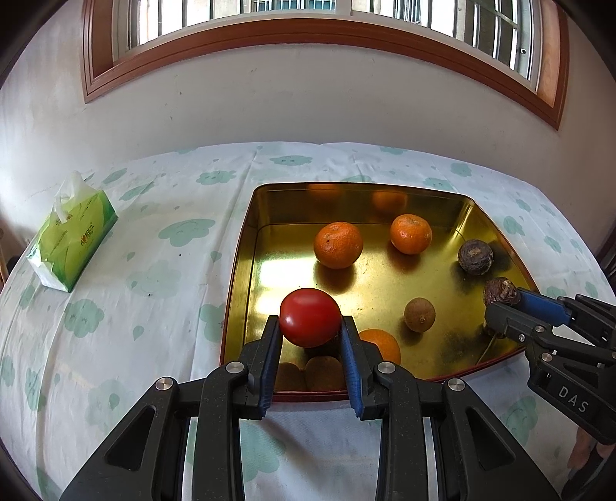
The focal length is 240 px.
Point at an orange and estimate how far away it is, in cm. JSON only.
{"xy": [338, 242], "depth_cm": 18.5}
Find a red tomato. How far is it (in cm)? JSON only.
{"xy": [311, 317], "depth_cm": 10.7}
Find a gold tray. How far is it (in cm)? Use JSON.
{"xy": [274, 256], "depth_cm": 21.4}
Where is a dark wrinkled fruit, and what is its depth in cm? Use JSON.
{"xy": [476, 256], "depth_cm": 18.9}
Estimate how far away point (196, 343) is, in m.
0.15
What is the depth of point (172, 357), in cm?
14.2
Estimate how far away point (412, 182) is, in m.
0.34
